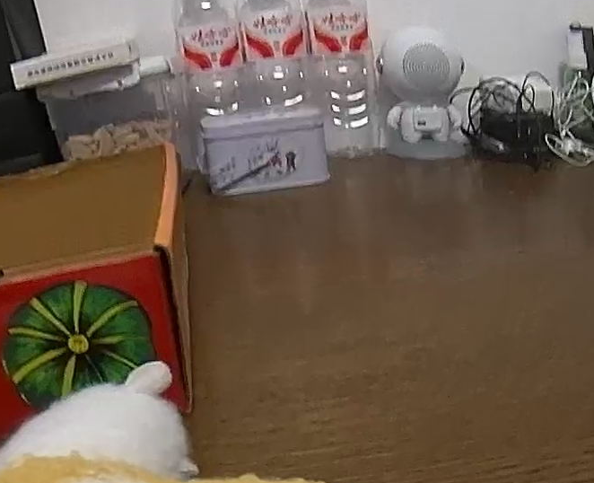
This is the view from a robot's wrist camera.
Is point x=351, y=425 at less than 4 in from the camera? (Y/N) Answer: N
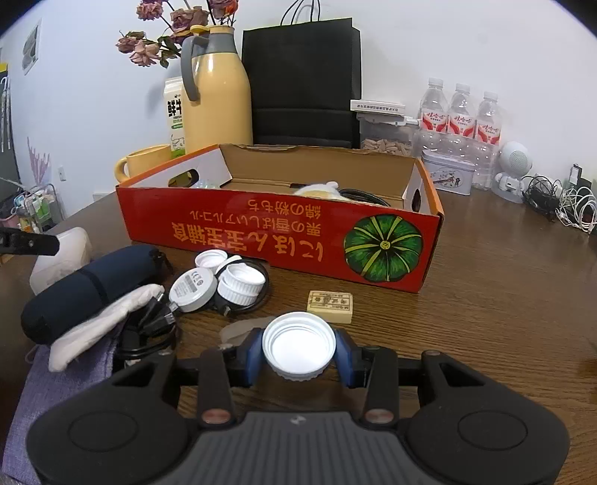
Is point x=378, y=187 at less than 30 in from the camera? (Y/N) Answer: Y
